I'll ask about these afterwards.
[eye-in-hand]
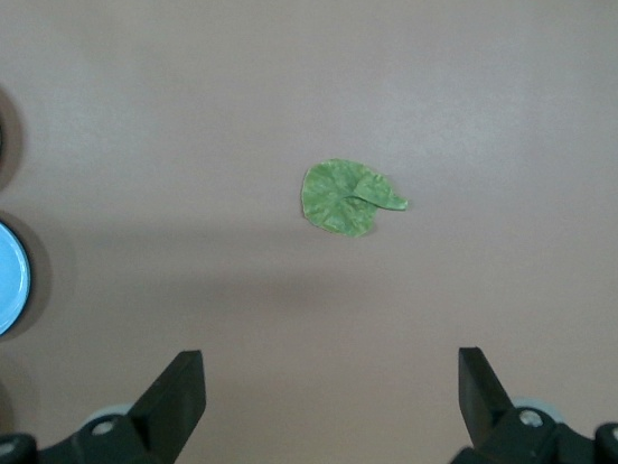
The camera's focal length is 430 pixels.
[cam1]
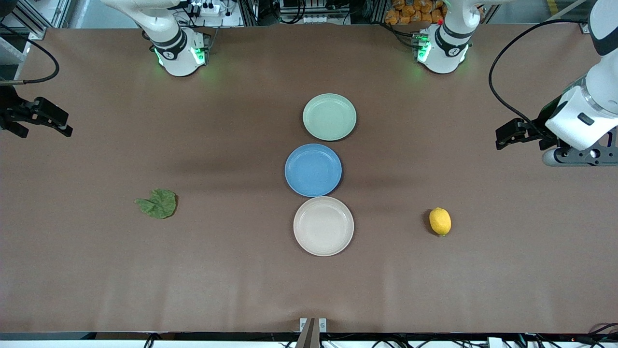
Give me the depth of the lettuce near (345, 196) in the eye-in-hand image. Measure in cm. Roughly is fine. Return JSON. {"estimate_cm": 61}
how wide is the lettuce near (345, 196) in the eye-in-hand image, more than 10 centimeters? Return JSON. {"estimate": true}
